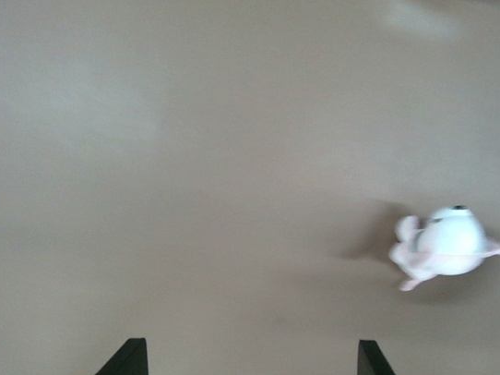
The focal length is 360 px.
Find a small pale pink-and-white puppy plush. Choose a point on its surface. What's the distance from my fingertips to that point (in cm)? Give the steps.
Where the fingertips would meet: pixel (252, 361), depth ≈ 16.4 cm
Small pale pink-and-white puppy plush: pixel (451, 245), depth ≈ 54.4 cm
Ahead = object depth - fingertip depth = 54.4 - 16.4 = 38.0 cm
Right of the fingertips ≈ 28.0 cm
Down from the fingertips ≈ -3.2 cm
Total distance = √(ahead² + right² + down²) = √(38.0² + 28.0² + (-3.2)²) = 47.3 cm
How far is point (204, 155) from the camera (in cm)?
63.4
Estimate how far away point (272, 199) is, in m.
0.664
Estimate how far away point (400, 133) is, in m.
0.672
